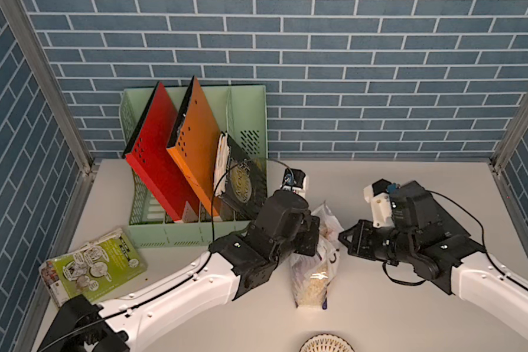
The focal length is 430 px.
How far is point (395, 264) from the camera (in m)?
0.748
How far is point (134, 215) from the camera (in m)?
1.033
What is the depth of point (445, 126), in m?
1.181
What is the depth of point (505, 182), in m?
1.257
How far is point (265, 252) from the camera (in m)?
0.636
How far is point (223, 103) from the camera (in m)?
1.041
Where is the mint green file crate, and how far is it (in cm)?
(238, 111), 105.6 cm
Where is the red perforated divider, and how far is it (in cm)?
(146, 148), 86.5 cm
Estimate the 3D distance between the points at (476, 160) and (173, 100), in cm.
87.2
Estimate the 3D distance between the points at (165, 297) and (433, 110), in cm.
89.7
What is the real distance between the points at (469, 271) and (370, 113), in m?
0.642
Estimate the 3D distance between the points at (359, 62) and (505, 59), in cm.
34.3
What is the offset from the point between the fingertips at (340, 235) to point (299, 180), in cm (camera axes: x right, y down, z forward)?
-8.8, -10.4, -13.3
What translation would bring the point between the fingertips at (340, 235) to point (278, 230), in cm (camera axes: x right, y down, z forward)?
-12.4, -2.9, -23.3
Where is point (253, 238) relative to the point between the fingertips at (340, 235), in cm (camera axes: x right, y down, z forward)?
-16.1, -1.5, -21.6
